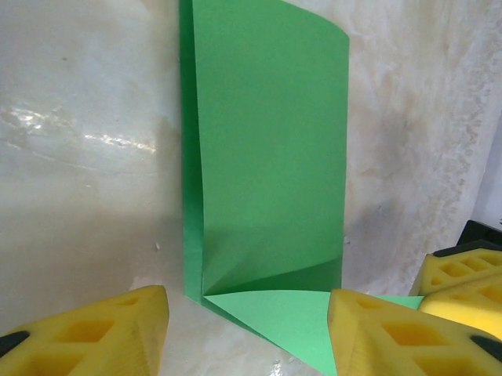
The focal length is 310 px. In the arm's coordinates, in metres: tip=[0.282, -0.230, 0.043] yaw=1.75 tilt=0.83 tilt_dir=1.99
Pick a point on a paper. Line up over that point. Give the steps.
Paper: pixel (265, 63)
Where the gripper would land: (192, 269)
Offset right in the image ≈ 0.035 m
Offset up in the image ≈ 0.073 m
Image right, in the arm's axes = (cos(yaw), sin(yaw)) = (cos(1.75), sin(1.75)) = (-0.178, 0.984)
Image up, in the arm's axes = (-sin(yaw), cos(yaw)) = (-0.984, -0.178)
Move = offset right × image right + offset up × image up = 0.035 × (-0.178, 0.984) + 0.073 × (-0.984, -0.178) = (-0.078, 0.021) m
Target = tip + move = (0.282, -0.230) + (-0.078, 0.021) = (0.204, -0.209) m
Length of the move = √((-0.078)² + 0.021²) = 0.081 m
Lined up to begin with (within 0.02 m)? 0.081 ≥ 0.02, so no
